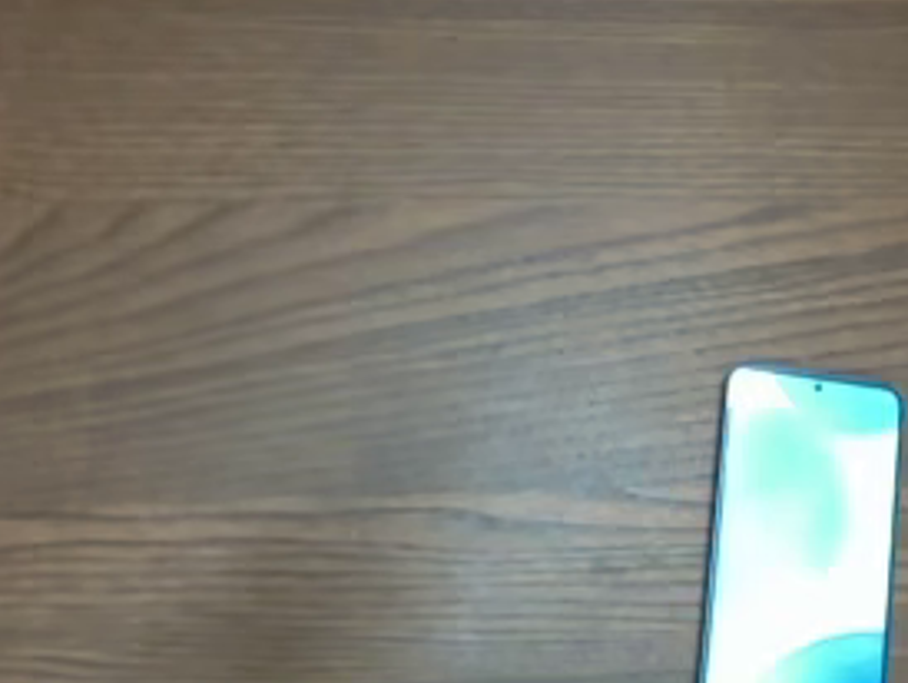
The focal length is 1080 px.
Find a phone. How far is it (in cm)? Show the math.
Pixel: (810, 432)
Opposite edges: (711, 562), (890, 577)
Size in the image = √((890 − 711)² + (577 − 562)²) = 180 px
Actual size ≈ 7.4 cm
Depth = focal length × actual size / size in the image = 1080 × 7.4 / 180 = 44.4 cm
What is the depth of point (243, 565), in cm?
41.2
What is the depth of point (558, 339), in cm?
44.2
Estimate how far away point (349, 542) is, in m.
0.418
